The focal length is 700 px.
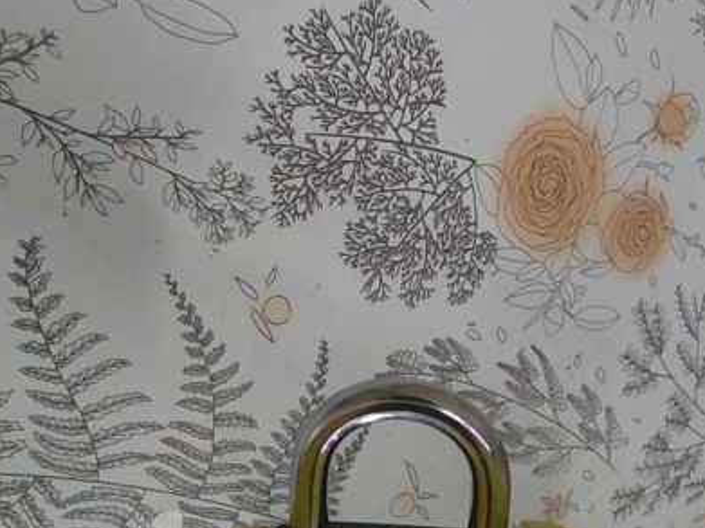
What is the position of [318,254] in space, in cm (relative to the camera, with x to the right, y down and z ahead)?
(-0.8, -0.2, 17.7)

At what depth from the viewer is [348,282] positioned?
0.597ft

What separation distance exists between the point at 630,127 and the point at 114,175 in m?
0.154

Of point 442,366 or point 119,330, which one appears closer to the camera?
point 119,330

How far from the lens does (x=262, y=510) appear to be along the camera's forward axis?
0.182m

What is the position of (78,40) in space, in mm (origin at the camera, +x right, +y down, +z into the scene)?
(-54, -44, 146)

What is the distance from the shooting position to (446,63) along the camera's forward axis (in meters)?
0.185

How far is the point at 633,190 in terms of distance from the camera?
0.733 feet

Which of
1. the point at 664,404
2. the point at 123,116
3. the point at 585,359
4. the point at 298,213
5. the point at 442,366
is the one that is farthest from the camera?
the point at 664,404

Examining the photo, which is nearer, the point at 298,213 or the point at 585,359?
the point at 298,213

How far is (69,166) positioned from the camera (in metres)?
0.149

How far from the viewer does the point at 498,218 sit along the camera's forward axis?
0.658 feet

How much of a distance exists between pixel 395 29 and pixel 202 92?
0.051 metres

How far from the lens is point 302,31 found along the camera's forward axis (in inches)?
6.55

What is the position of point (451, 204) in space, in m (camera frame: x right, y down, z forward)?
(0.027, -0.016, 0.193)

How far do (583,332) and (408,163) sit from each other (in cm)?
8.7

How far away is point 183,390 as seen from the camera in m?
0.167

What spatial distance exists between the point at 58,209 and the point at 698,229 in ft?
0.670

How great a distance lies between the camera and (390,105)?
0.589 feet

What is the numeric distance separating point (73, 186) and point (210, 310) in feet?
0.132

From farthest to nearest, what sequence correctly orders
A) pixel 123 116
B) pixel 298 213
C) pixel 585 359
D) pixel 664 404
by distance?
1. pixel 664 404
2. pixel 585 359
3. pixel 298 213
4. pixel 123 116

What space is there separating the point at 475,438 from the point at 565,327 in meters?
0.149

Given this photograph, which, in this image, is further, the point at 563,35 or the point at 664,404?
the point at 664,404
